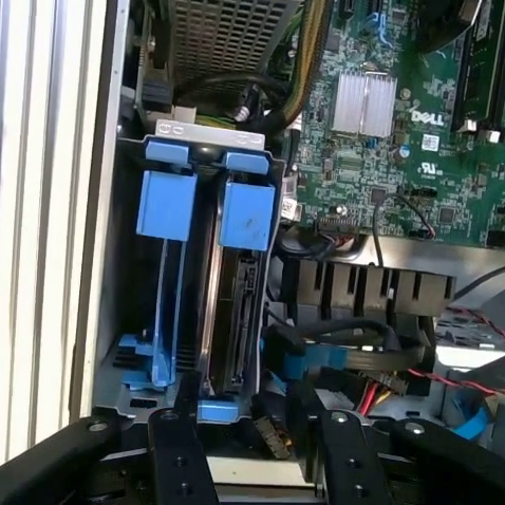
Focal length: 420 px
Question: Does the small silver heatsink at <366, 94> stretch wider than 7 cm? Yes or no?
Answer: no

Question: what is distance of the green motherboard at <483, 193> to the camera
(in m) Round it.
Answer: That's 0.33 m.

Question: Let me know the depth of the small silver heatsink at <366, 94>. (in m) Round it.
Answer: Depth: 0.30 m.

